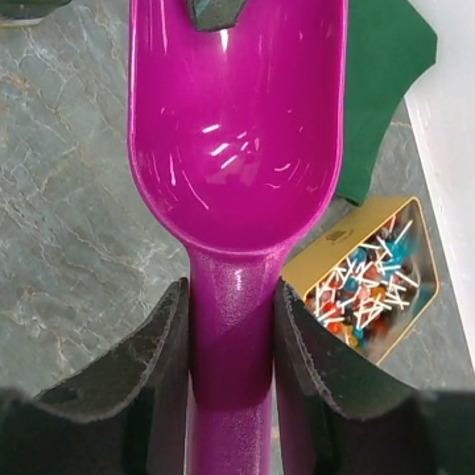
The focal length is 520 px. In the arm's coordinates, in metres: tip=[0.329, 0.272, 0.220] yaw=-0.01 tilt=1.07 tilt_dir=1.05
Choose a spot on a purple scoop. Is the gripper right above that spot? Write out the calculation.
Purple scoop: at (235, 108)
Going straight down, the gripper lands at: (4, 260)
Gap right in the image ≈ -0.001 m
Gap up in the image ≈ 0.053 m
Image right, in the arm's axes = (cos(yaw), sin(yaw)) = (cos(-0.01), sin(-0.01)) = (1.000, -0.010)
Image up, in the arm's axes = (-sin(yaw), cos(yaw)) = (0.010, 1.000)
Move = gap right × image right + gap up × image up = -0.001 × (1.000, -0.010) + 0.053 × (0.010, 1.000) = (0.000, 0.053) m
Target = tip + move = (0.329, 0.272) + (0.000, 0.053) = (0.329, 0.325) m
Distance to move = √(0.000² + 0.053²) = 0.053 m
Lined up (within 0.02 m)? 0.053 ≥ 0.02, so no
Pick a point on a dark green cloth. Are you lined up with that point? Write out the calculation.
Dark green cloth: at (391, 40)
Going straight down, the gripper lands at: (4, 260)
Gap right in the image ≈ 0.343 m
Gap up in the image ≈ 0.199 m
Image right, in the arm's axes = (cos(yaw), sin(yaw)) = (cos(-0.01), sin(-0.01)) = (1.000, -0.010)
Image up, in the arm's axes = (-sin(yaw), cos(yaw)) = (0.010, 1.000)
Move = gap right × image right + gap up × image up = 0.343 × (1.000, -0.010) + 0.199 × (0.010, 1.000) = (0.345, 0.196) m
Target = tip + move = (0.329, 0.272) + (0.345, 0.196) = (0.674, 0.468) m
Distance to move = √(0.345² + 0.196²) = 0.397 m
Lined up (within 0.02 m)? 0.397 ≥ 0.02, so no
